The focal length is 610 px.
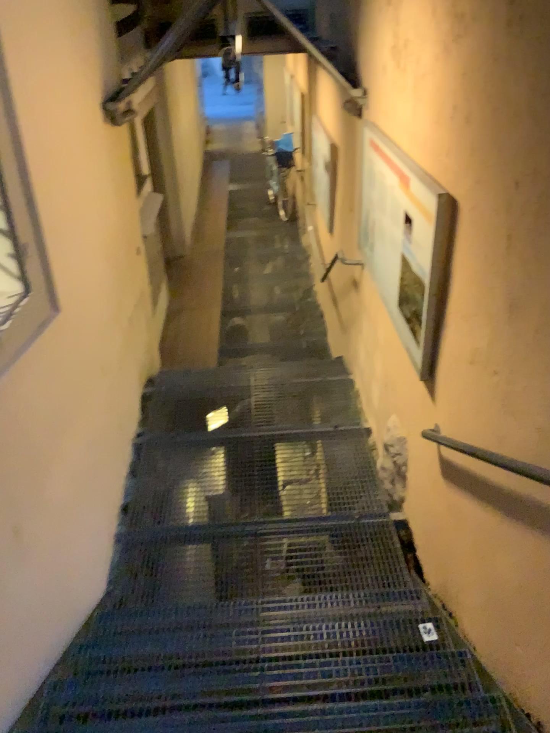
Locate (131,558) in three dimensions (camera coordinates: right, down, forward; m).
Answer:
(-0.81, 1.14, 3.50)

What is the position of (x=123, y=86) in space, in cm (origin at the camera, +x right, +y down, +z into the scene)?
(-99, -180, 405)

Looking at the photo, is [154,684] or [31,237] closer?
[154,684]

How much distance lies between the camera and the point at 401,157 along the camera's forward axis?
10.7 ft

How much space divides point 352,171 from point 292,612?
325 cm

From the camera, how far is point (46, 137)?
293 centimetres

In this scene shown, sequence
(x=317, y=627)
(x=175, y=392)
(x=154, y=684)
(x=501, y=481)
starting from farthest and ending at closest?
1. (x=175, y=392)
2. (x=317, y=627)
3. (x=154, y=684)
4. (x=501, y=481)

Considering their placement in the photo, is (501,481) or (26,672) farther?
(26,672)

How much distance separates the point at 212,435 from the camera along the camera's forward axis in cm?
445

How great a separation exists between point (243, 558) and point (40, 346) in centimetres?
161

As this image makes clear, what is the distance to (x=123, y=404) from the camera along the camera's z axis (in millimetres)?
4277

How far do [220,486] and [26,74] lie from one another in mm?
2563

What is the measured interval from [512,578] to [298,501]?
1.91m

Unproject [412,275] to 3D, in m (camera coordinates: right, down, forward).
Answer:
(0.70, -0.43, 3.12)

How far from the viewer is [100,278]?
383 centimetres

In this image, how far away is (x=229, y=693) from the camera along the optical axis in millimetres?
2318

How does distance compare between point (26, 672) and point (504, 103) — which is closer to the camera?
point (504, 103)

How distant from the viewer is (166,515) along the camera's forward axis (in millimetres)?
3807

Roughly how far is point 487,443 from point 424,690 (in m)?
0.91

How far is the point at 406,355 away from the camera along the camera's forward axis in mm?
3326

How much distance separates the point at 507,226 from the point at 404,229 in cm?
121

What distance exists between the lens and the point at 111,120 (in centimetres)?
408

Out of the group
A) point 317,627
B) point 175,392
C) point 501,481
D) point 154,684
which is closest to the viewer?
point 501,481
